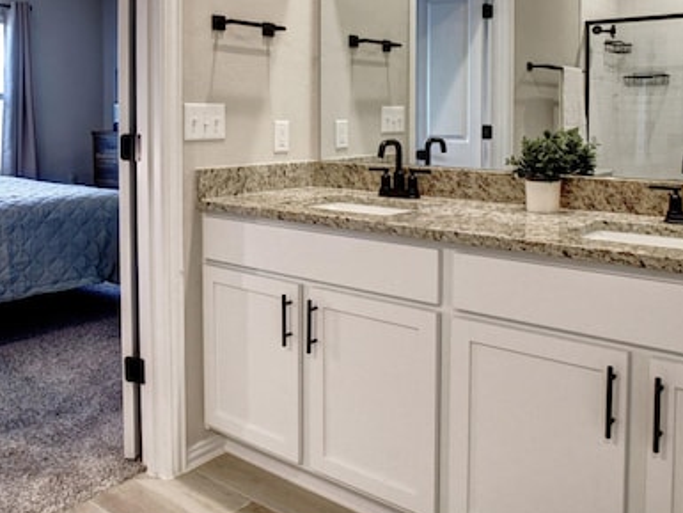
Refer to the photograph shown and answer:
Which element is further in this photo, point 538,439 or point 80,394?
point 80,394

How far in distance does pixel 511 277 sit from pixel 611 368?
10.9 inches

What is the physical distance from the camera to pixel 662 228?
1.82 meters

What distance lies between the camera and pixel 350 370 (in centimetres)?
201

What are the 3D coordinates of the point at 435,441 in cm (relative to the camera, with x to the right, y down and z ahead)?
(23, 45, 185)

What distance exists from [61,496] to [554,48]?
1935 millimetres

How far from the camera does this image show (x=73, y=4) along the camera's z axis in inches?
271

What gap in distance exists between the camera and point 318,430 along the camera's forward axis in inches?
83.3

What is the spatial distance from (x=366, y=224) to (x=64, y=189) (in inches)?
119

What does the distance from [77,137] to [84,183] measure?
45 centimetres

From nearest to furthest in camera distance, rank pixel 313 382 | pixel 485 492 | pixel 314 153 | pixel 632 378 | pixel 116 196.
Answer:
pixel 632 378
pixel 485 492
pixel 313 382
pixel 314 153
pixel 116 196

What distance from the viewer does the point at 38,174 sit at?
22.0 feet

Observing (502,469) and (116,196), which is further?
(116,196)

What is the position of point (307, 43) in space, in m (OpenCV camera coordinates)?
(-0.12, -0.76, 2.62)

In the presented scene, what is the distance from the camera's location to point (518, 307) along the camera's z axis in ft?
5.42

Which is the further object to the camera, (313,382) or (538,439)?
(313,382)

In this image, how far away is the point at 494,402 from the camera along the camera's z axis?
1.73 meters

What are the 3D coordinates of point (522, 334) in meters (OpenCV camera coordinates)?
(0.40, 0.17, 1.66)

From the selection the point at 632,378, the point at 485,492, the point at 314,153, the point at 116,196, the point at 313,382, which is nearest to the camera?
the point at 632,378

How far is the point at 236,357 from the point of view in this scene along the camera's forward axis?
2.29m

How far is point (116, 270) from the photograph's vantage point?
4.12 meters

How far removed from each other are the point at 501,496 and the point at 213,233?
3.67 feet

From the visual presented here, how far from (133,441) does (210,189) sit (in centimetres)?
83
